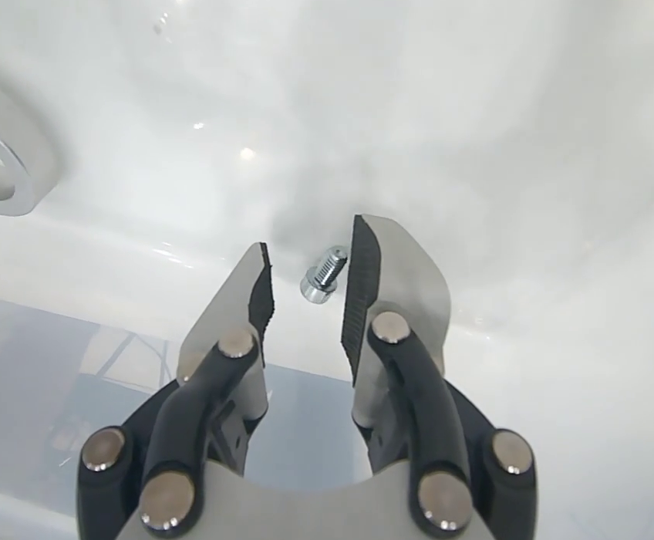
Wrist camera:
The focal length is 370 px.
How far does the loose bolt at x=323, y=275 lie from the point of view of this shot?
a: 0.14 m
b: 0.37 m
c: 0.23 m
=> a
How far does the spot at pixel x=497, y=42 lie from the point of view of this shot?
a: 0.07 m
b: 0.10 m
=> a
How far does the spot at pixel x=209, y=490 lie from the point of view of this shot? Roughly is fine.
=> 0.07 m
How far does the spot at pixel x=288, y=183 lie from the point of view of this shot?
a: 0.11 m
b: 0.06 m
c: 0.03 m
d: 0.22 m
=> a
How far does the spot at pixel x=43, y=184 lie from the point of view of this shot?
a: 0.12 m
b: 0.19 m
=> a
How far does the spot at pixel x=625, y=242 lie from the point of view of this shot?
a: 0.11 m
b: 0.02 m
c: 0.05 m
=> a
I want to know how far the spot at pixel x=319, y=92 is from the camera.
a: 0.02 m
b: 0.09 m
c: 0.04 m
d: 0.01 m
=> b
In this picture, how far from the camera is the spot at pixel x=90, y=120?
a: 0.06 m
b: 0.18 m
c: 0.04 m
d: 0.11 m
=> d
